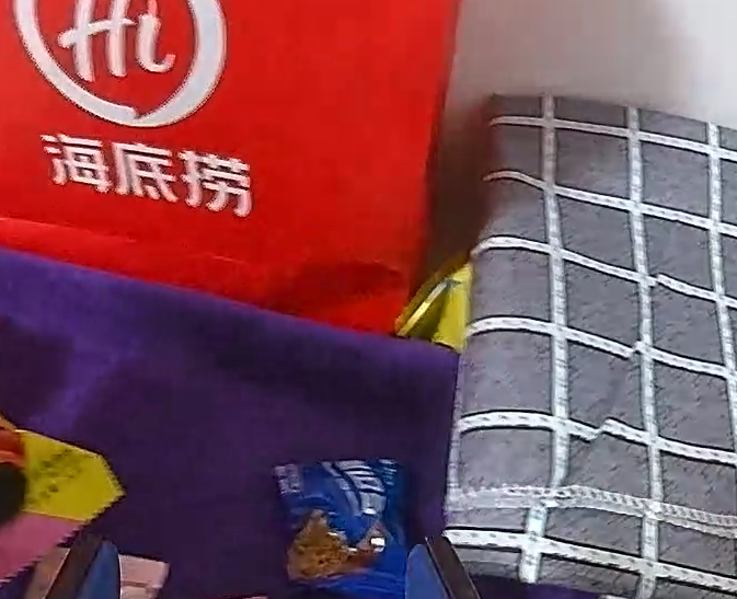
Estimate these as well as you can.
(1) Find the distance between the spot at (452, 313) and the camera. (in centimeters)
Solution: 28.5
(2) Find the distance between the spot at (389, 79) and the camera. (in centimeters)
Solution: 21.3
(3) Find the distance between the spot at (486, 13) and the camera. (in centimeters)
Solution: 29.9
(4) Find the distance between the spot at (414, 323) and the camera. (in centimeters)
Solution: 29.1
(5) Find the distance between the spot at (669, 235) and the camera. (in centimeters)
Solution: 28.7
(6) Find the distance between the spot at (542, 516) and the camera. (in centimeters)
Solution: 20.6
